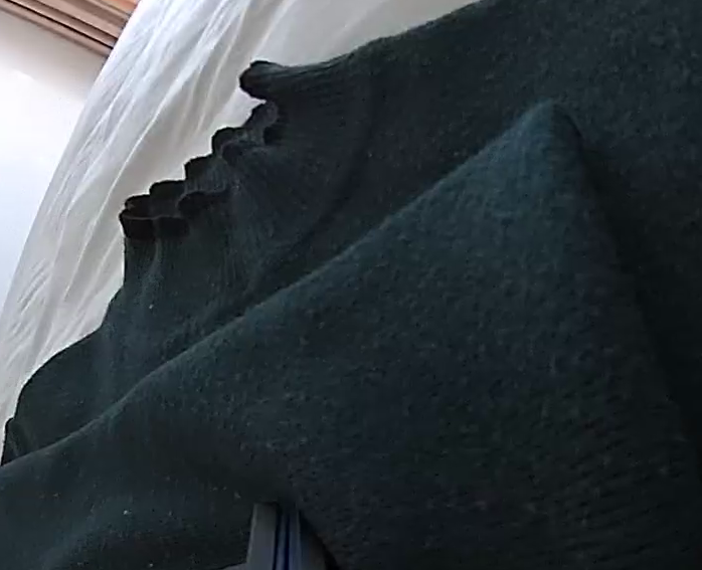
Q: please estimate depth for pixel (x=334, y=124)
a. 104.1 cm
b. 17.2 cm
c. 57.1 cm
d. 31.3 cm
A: b
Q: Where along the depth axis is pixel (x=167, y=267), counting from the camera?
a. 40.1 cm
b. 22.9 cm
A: b
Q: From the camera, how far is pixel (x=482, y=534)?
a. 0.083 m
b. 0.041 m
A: a
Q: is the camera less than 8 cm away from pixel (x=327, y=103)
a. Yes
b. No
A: b
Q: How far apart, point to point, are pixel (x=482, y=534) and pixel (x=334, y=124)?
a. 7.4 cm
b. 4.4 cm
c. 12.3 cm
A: c
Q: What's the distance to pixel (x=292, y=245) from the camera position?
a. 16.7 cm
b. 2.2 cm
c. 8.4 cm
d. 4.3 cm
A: a
